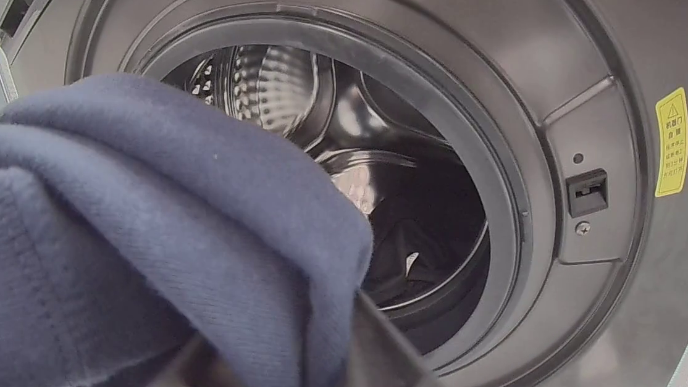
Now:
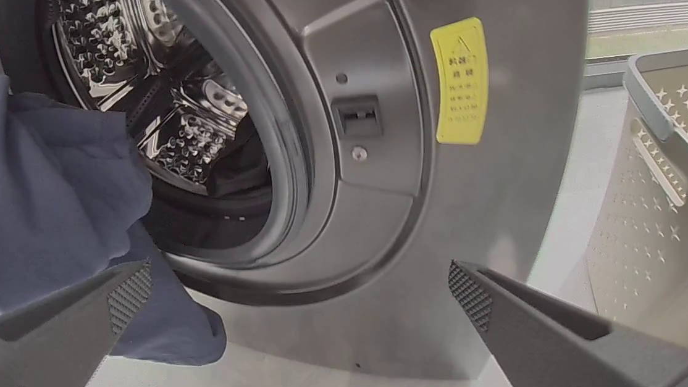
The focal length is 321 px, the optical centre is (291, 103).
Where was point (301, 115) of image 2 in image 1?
[534, 200]
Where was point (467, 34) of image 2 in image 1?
[677, 101]
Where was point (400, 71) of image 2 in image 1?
[624, 144]
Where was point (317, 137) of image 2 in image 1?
[544, 221]
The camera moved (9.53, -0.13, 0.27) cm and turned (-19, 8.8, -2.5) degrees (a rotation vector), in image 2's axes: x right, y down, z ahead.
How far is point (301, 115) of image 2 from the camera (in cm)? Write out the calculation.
Match in image 1: (534, 200)
Lens distortion: too large to triangulate
Depth by eye ~ 16.3 cm
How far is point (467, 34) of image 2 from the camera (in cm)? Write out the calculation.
Match in image 1: (677, 101)
Lens distortion: too large to triangulate
Depth by eye ~ 10.8 cm
